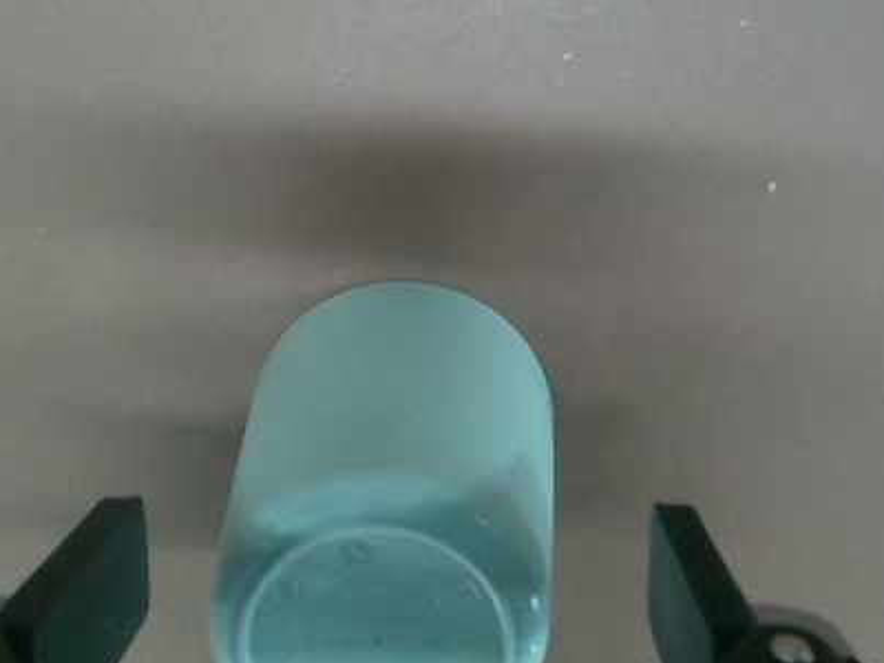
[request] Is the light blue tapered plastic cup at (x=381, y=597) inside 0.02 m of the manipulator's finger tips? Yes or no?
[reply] No
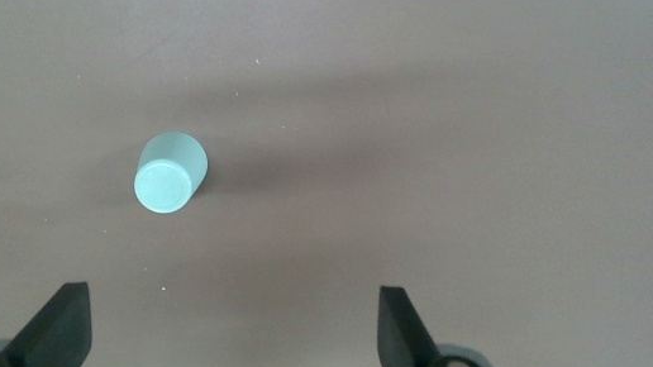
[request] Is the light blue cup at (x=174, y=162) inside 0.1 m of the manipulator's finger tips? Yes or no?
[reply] No
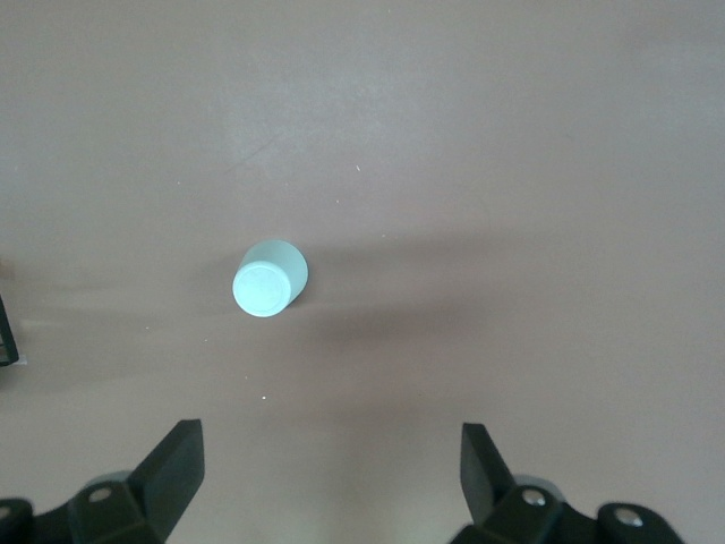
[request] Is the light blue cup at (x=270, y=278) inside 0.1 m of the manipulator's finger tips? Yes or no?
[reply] No
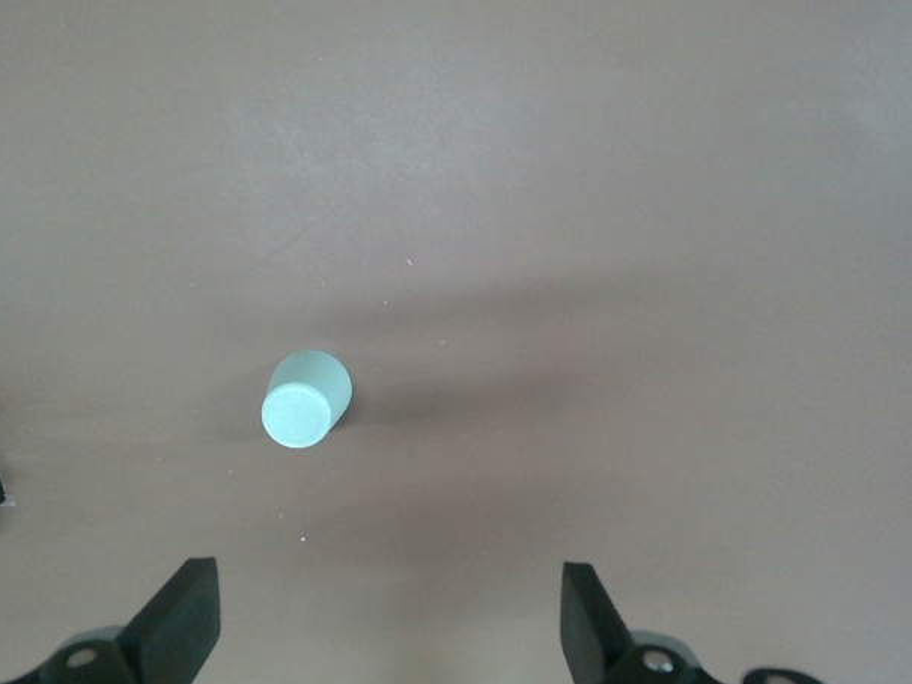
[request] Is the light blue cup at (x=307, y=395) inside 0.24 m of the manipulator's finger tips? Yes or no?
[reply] No
